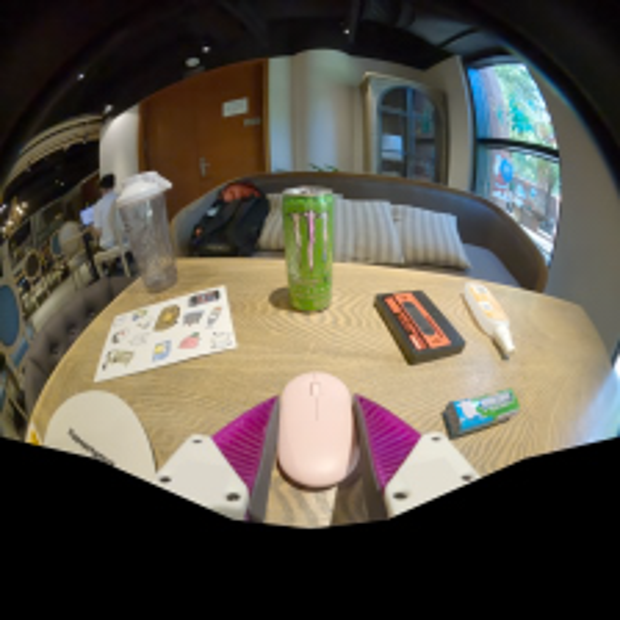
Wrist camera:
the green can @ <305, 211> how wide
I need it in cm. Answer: 5.0 centimetres
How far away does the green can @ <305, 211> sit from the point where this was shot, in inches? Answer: 9.4 inches
